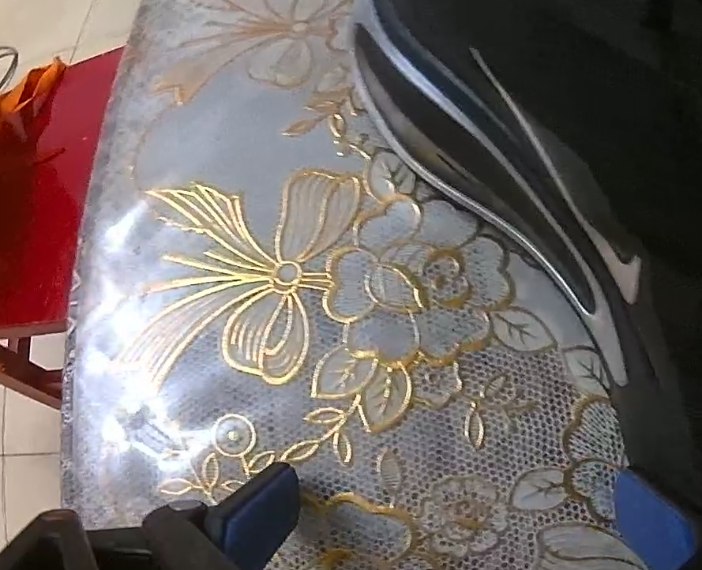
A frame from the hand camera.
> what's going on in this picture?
a gripper is over a table with a shiny gold and grey floral cover, with a glossy black object with silver trim on the right and a red piece of furniture off to the left.
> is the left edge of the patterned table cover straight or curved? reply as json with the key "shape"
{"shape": "curved"}
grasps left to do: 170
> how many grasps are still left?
170 grasps left
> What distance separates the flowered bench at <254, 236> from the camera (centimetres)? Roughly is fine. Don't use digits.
twenty centimetres
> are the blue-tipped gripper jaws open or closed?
the gripper jaws are open.
